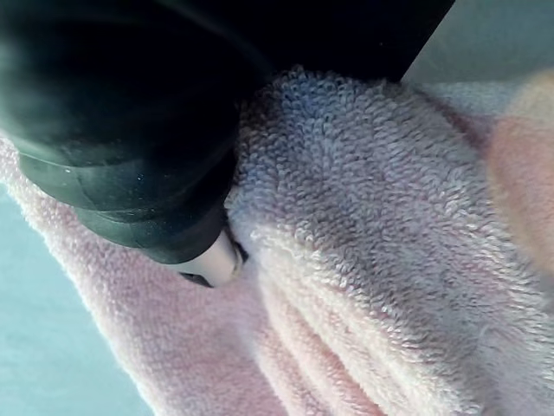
Q1. Would the surface at 85,244 be more than 18 centimeters from the camera in this shot? (yes/no)
A1. no

Q2. I'm wondering how far the surface at 415,221 is from the surface at 157,323. Round it.
A2. around 9 centimeters

Q3. Tell which is farther away: the surface at 157,323 or the surface at 248,41.
A3. the surface at 157,323

Q4. How far apart are the surface at 85,244 and the surface at 267,190 in real space, point to point? Round it.
A4. around 6 centimeters

Q5. please estimate depth for the surface at 302,133
Round it.
A5. around 6 centimeters

Q6. Please determine how far apart the surface at 248,41 and the surface at 386,185 are. Round it.
A6. around 5 centimeters

Q7. depth of the surface at 267,190
Round it.
A7. around 6 centimeters

Q8. What's the camera depth reading for the surface at 415,221? Round it.
A8. around 7 centimeters

